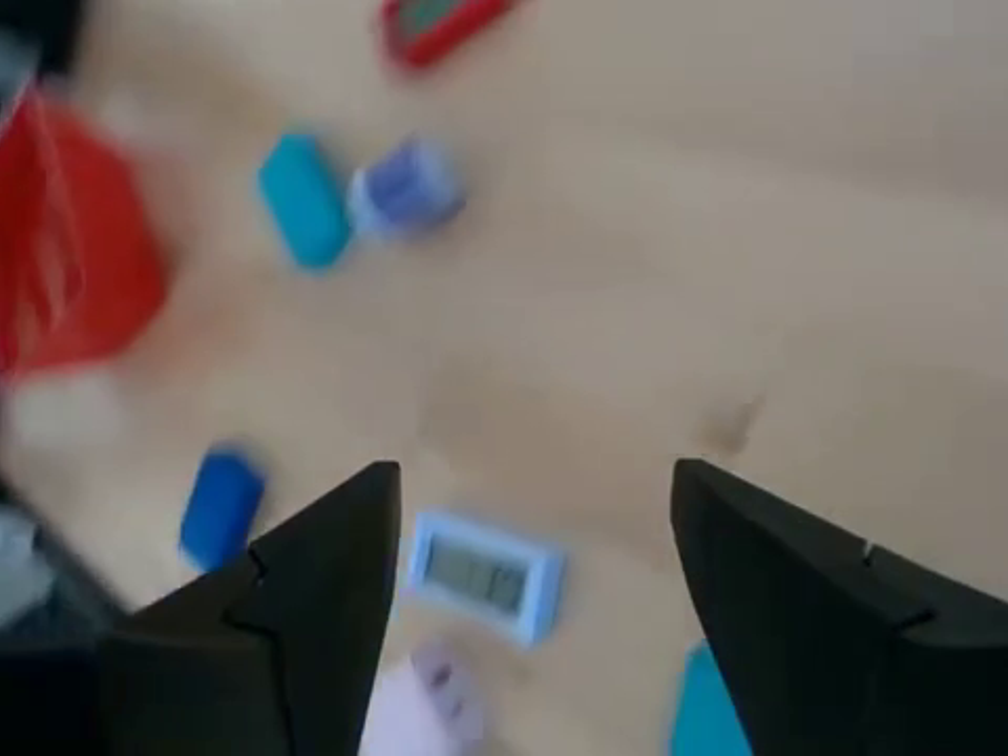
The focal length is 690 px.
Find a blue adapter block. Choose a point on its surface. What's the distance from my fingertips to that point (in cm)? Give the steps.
Where the fingertips would meet: pixel (548, 493), depth ≈ 10.9 cm
Blue adapter block: pixel (299, 181), depth ≈ 33.0 cm
Forward = object depth − fingertip depth = 33.0 − 10.9 = 22.1 cm
Right of the fingertips ≈ -9.9 cm
Down from the fingertips ≈ -11.3 cm
Total distance = √(forward² + right² + down²) = √(22.1² + (-9.9)² + (-11.3)²) = 26.7 cm
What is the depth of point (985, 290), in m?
0.191
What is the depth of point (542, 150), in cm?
27.2
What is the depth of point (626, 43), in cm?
25.4
